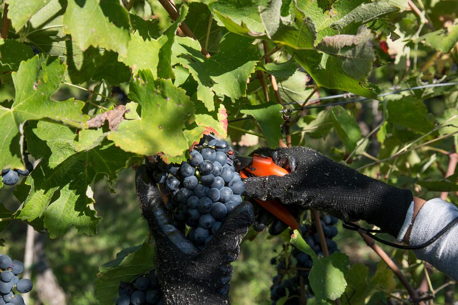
Query: What width must the gripper clear to close on the orange pruning shears in meters?
Result: Around 0.055 m.
Query: Looking at the picture, what's the actual width of the bunch of dark grapes at (202,188) in meters?
Result: Around 0.101 m.
Query: The green grape leaf at (66,178) width in meters?
Result: Around 0.124 m.
Query: If I'm looking through this camera, how far away is the bunch of dark grapes at (202,188) in meters?
Result: Around 0.728 m.
Query: Estimate, in the real 3D scene, the distance from the orange pruning shears at (265,170) to the green grape leaf at (66,178). I need it in meters.
Result: Around 0.247 m.
Query: If you measured straight from the bunch of dark grapes at (202,188) to the black work glove at (331,189) with a ruler, what would you get in meters?
Result: Around 0.192 m.
